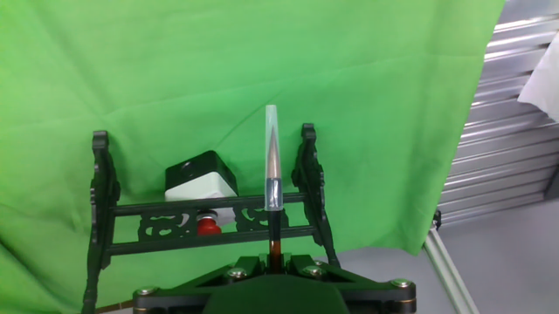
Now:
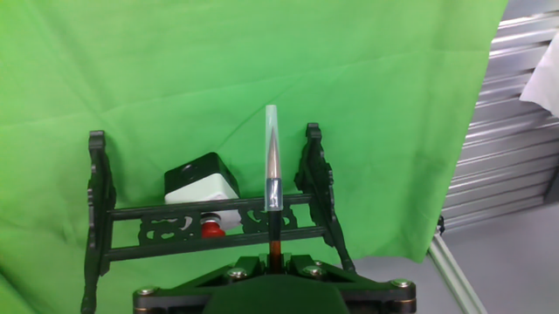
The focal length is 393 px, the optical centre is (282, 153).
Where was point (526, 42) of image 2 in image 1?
[524, 45]
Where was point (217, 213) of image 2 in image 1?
[214, 210]
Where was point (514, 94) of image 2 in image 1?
[512, 95]
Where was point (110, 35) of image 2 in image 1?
[109, 44]
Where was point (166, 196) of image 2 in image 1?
[166, 192]
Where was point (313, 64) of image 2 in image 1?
[307, 69]
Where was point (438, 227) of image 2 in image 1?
[435, 221]
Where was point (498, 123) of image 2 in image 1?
[496, 123]
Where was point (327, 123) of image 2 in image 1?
[323, 123]
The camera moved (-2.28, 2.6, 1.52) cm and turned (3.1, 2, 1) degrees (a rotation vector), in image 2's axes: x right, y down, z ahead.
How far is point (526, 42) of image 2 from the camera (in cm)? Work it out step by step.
Same point in image 1: (524, 45)
Lens distortion: small
With the camera's turn undone = (524, 45) rotated by (-3.1, -2, -1) degrees = (501, 66)
Disparity in x = 501 - 526 = -25 px
Pixels from centre = 501 - 282 = 219 px
Depth = (focal length * move right - pixels from centre * move ahead) / disparity = (393 * (-2.28) - 219 * 1.52) / (-25) = (-896.04 - 332.88) / (-25) = -1228.92 / (-25) = 49.2 cm
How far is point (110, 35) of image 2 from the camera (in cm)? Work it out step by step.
Same point in image 1: (109, 44)
Lens distortion: small
With the camera's turn undone = (109, 44) rotated by (-3.1, -2, -1) degrees = (93, 68)
Disparity in y = 68 - 35 = 33 px
Pixels from centre = 68 - 153 = -85 px
Depth = (focal length * move down - pixels from centre * move ahead) / disparity = (393 * 2.6 - (-85) * 1.52) / 33 = (1021.8 - (-129.2)) / 33 = 1151 / 33 = 34.9 cm
